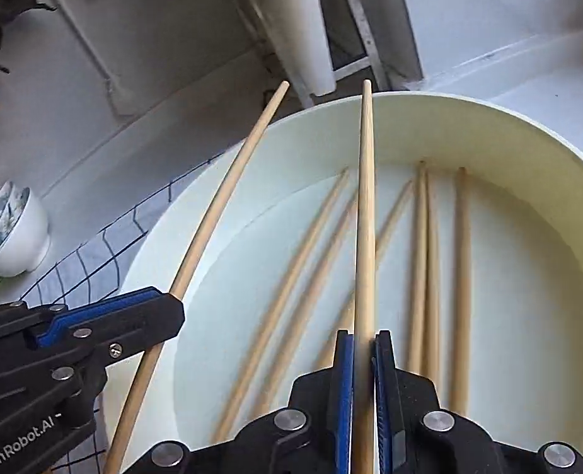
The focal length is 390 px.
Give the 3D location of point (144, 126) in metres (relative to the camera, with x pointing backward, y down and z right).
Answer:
(-0.518, -0.158, -0.217)

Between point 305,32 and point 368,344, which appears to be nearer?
point 368,344

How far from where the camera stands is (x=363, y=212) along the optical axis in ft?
0.499

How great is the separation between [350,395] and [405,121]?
200 mm

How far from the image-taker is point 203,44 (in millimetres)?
468

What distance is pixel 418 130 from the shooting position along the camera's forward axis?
9.48 inches

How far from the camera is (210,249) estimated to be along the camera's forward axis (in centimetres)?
28.7

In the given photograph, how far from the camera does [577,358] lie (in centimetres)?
14.9

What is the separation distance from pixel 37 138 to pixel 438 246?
0.561 m

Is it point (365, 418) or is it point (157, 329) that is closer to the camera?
point (365, 418)

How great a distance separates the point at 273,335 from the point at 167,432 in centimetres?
9.5

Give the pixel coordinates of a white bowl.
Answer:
(15,234)

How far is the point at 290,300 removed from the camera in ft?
0.791

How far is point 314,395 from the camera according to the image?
8.8cm

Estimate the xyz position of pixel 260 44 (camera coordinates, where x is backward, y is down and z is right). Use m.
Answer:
(-0.479, -0.259, -0.050)

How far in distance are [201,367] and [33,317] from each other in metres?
0.128

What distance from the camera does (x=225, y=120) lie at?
1.556 ft
